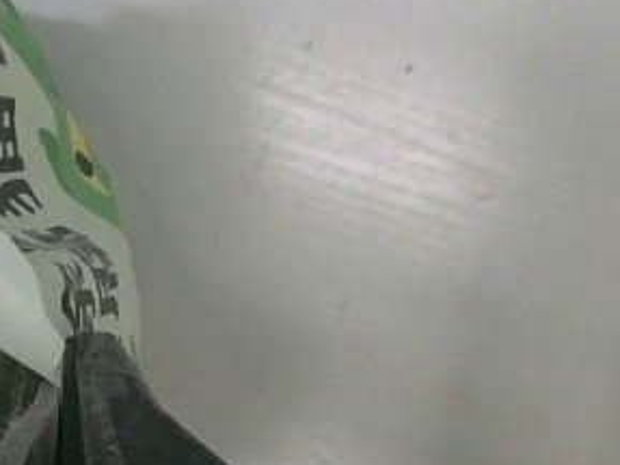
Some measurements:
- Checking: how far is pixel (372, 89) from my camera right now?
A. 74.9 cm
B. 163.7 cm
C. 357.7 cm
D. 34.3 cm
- D. 34.3 cm
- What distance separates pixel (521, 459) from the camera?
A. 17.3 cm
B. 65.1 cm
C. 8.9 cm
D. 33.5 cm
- D. 33.5 cm
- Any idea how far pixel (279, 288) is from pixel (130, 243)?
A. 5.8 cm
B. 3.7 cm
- A. 5.8 cm
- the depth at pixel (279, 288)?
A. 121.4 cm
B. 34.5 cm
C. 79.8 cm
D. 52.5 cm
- B. 34.5 cm
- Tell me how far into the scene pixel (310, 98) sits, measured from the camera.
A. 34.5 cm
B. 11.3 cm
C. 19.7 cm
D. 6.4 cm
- A. 34.5 cm
